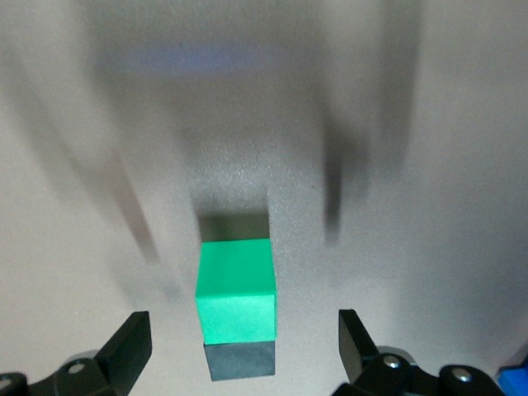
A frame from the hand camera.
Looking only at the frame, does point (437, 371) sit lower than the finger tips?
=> Yes.
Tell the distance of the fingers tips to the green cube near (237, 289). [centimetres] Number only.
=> 3.2
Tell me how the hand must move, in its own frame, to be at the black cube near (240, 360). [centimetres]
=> left: 0.4 / down: 3.4 / forward: 1.4
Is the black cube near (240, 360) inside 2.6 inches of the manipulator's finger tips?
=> Yes.
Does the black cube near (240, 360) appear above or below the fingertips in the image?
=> Below.
